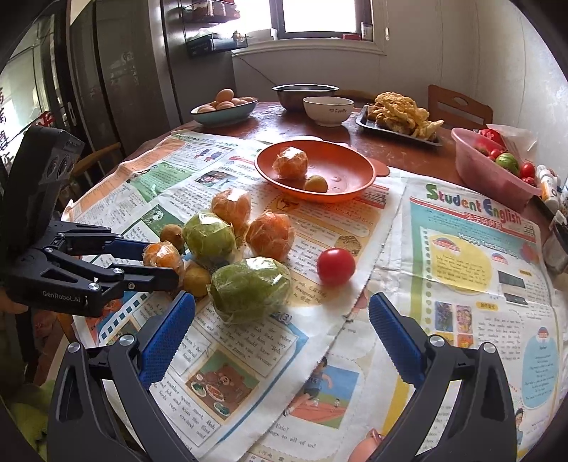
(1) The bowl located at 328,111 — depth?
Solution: 39.1 centimetres
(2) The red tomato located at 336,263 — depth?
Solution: 15.1 centimetres
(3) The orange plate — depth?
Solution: 26.9 centimetres
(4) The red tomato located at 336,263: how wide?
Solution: 2.9 centimetres
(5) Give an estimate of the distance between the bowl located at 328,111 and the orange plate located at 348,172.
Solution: 21.2 centimetres
